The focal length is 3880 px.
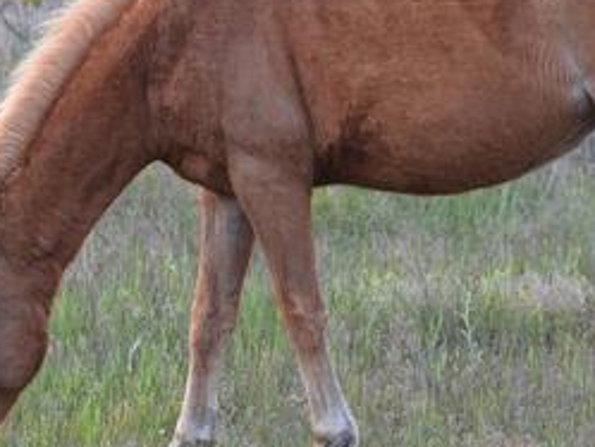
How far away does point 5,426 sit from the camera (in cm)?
1175

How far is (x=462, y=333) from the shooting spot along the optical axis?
13.7 metres

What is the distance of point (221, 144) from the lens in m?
11.2

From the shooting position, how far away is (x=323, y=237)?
16253mm

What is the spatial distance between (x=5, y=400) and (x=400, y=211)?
19.4ft

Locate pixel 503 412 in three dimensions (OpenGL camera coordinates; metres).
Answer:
(0.65, -0.60, -12.30)

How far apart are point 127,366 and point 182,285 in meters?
1.82

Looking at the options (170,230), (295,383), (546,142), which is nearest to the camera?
(546,142)

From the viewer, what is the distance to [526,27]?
10807 millimetres

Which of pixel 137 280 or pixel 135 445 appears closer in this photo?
pixel 135 445

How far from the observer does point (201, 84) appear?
11.1 meters

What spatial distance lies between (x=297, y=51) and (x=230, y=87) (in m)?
0.24

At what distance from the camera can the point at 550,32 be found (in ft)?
35.3

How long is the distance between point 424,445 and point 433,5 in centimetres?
140

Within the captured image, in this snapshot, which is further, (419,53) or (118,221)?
(118,221)

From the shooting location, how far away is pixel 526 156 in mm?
11046

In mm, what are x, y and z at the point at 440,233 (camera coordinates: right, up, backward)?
(603, -40, -16316)

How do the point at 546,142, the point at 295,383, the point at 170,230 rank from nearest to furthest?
the point at 546,142 < the point at 295,383 < the point at 170,230

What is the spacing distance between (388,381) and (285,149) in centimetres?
202

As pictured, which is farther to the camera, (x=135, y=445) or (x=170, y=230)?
(x=170, y=230)

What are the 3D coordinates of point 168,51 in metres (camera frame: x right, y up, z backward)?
(-0.37, 0.50, -11.25)

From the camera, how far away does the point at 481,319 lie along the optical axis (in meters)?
13.9

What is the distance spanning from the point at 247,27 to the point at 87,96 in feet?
1.67
